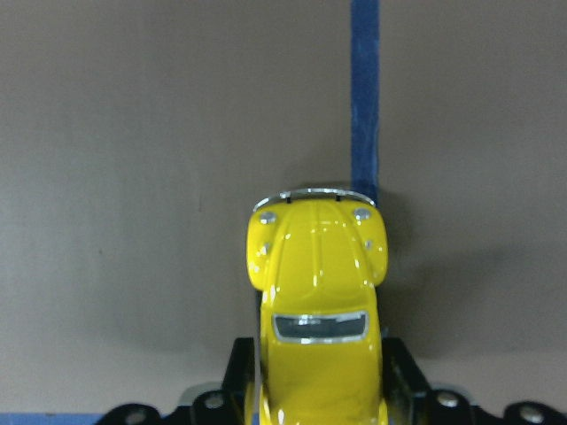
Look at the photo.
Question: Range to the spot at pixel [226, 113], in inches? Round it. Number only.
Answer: 6

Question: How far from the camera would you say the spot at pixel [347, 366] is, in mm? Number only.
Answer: 126

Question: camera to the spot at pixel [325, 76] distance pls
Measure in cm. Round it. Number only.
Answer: 15

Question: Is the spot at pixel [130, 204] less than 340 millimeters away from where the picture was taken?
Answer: yes

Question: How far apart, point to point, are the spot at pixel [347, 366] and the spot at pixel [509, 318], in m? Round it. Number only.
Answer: 0.08

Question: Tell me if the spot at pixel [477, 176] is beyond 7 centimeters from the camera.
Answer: yes

